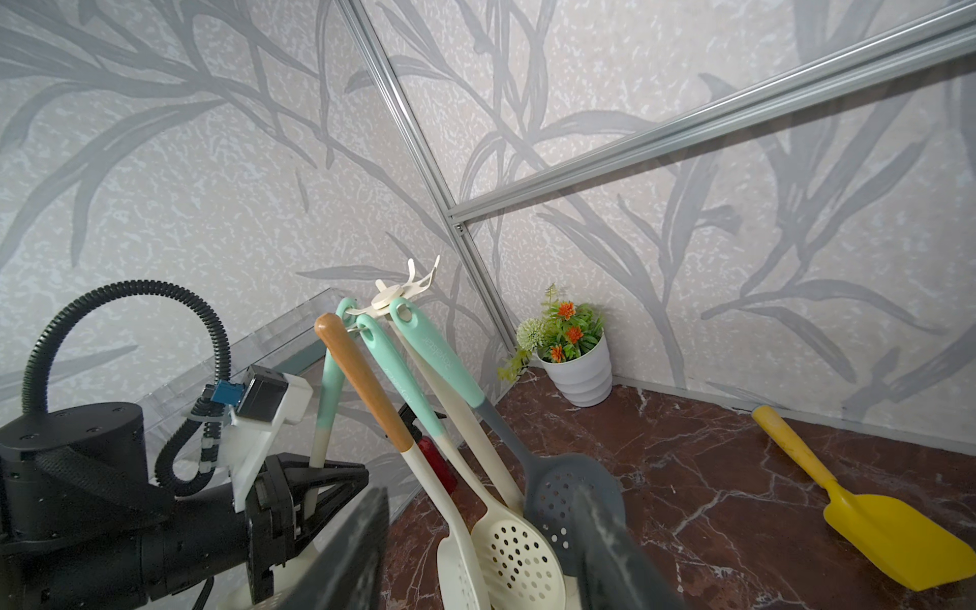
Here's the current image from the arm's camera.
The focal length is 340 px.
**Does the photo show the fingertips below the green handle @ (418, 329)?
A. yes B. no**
A.

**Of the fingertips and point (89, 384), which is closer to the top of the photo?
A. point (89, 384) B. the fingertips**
A.

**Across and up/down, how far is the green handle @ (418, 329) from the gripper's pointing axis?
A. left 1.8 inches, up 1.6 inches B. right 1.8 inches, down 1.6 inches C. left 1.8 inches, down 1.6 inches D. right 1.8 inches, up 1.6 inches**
C.

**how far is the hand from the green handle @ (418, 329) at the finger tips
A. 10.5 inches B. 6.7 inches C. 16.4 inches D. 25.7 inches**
B.

